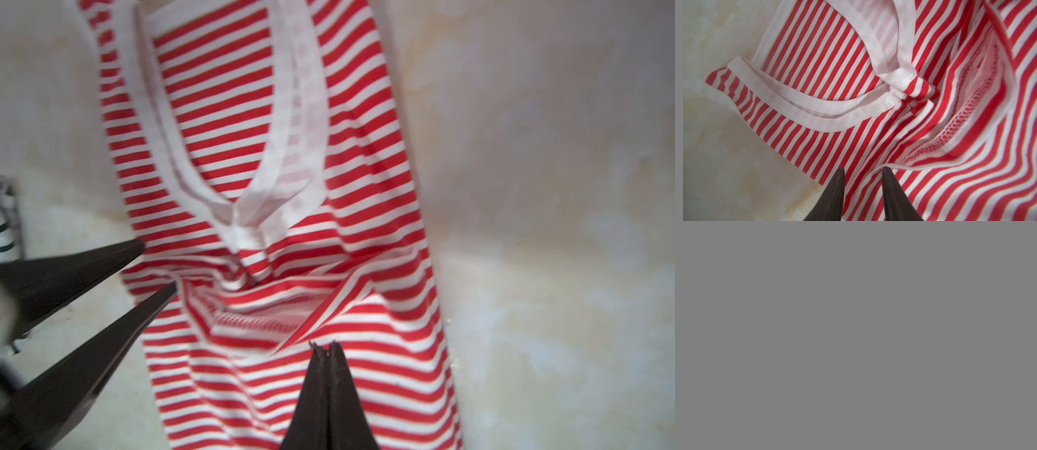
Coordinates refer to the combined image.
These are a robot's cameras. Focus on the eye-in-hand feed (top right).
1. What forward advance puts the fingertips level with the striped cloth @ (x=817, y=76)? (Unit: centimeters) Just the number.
6.0
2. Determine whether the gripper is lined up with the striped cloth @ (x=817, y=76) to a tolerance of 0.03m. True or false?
false
